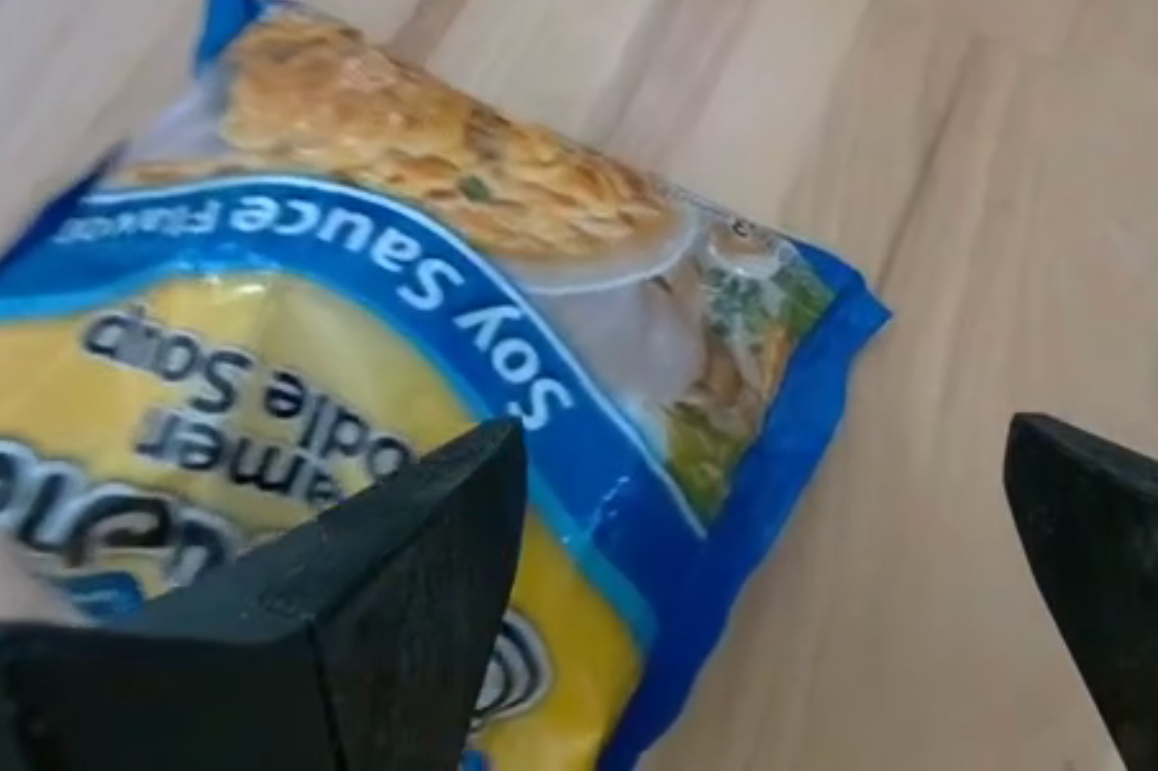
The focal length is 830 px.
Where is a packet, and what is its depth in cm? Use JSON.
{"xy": [347, 270], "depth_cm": 11.4}
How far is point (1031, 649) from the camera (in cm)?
15.4
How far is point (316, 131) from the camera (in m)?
0.127
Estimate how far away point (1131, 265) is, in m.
0.180
